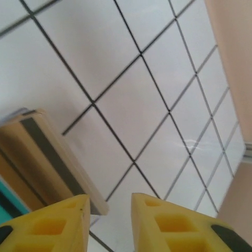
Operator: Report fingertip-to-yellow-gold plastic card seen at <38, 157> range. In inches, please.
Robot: 2.3 in
